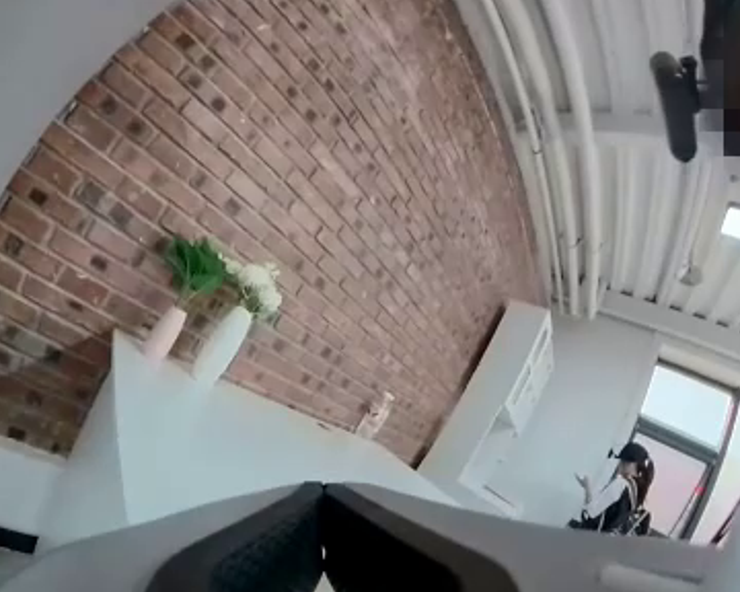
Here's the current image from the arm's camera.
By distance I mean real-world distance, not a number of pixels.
From the point at 541,434 to the point at 87,453 it is 3.1 m.
From the camera's viewpoint, the closer of the point at 541,218 and the point at 436,471 is the point at 436,471.
The camera is separated from the point at 87,453 by 0.4 m.
Compared with the point at 432,93, the point at 451,251 is farther from the lens by 0.3 m.
Between the point at 541,434 and the point at 465,430, the one that comes first in depth is the point at 465,430.
The point at 432,93 and the point at 541,218 sit about 1.4 m from each other.
